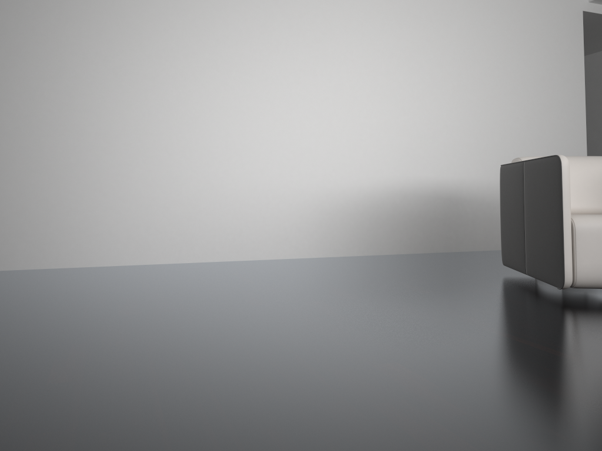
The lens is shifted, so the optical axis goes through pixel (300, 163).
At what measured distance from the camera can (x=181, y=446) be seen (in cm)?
96

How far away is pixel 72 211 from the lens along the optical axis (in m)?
3.32

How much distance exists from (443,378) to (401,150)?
2.98 m

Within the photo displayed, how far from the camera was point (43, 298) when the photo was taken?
2321 millimetres

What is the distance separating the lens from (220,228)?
3647 millimetres

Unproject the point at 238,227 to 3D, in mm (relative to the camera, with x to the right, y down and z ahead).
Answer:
(-447, 458, 3693)

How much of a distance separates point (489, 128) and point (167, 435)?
409 cm

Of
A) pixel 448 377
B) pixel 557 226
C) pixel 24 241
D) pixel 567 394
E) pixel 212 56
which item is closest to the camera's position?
pixel 567 394

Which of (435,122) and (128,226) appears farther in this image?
(435,122)

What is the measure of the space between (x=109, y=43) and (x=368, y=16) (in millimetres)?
1999

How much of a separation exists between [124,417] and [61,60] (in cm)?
282

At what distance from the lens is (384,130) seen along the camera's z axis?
4157 mm

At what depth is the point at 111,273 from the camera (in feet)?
10.1

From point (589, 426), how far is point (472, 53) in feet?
12.7

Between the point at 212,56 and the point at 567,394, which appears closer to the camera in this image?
the point at 567,394

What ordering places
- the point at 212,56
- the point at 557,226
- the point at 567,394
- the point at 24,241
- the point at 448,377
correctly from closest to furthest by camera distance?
the point at 567,394 < the point at 448,377 < the point at 557,226 < the point at 24,241 < the point at 212,56

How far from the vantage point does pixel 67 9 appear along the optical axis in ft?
11.1

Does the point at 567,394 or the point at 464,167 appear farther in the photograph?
the point at 464,167

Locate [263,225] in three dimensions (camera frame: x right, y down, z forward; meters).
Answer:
(-0.27, 0.45, 3.76)

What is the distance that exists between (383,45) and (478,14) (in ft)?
3.38

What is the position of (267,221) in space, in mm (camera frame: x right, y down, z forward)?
(-242, 421, 3772)

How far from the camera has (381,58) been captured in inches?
165

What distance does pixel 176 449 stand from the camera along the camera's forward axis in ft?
3.11
